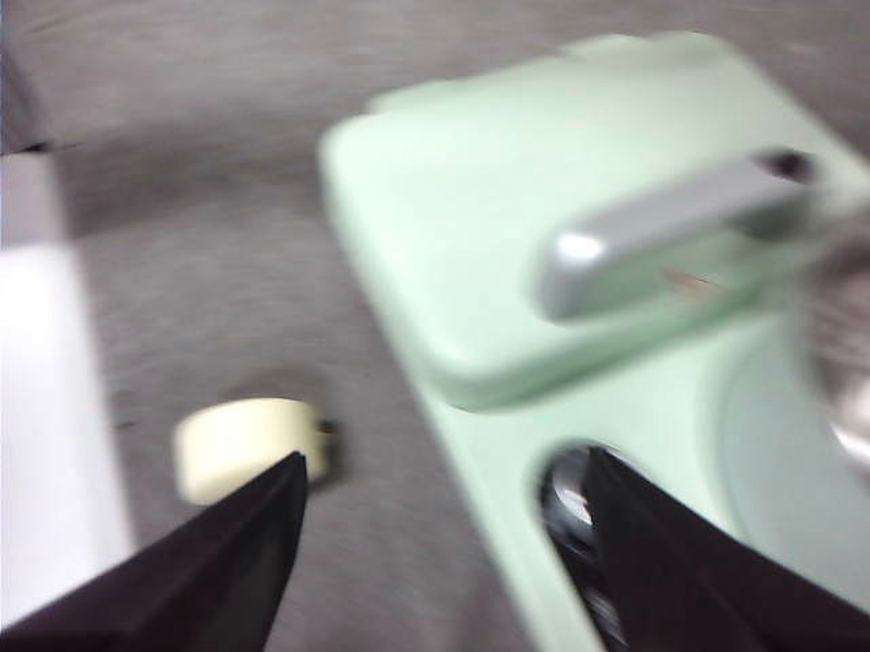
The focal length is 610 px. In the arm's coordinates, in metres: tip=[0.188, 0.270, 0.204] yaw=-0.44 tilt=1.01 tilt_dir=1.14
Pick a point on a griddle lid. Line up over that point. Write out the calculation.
Griddle lid: at (544, 204)
Spot straight below the gripper: (441, 638)
Gap right in the picture ≈ 0.045 m
Gap up in the picture ≈ 0.169 m
Picture right, in the arm's axes = (cos(yaw), sin(yaw)) = (cos(-0.44), sin(-0.44)) = (0.905, -0.426)
Picture up, in the arm's axes = (-sin(yaw), cos(yaw)) = (0.426, 0.905)
Move = gap right * picture right + gap up * picture up = 0.045 * (0.905, -0.426) + 0.169 * (0.426, 0.905) = (0.113, 0.134) m
Goal = tip + move = (0.188, 0.270) + (0.113, 0.134) = (0.301, 0.404) m
Distance to move = sqrt(0.113^2 + 0.134^2) = 0.175 m
Lined up before the move (within 0.02 m)? 0.175 >= 0.02, so no
